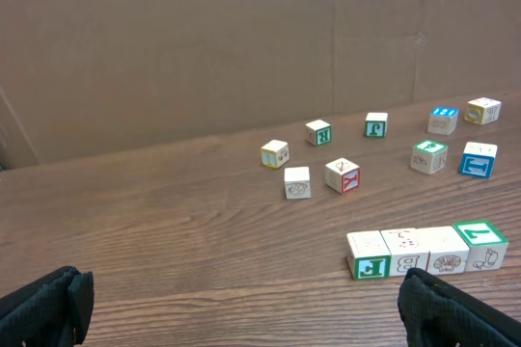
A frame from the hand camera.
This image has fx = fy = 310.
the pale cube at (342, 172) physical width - 4.1 cm
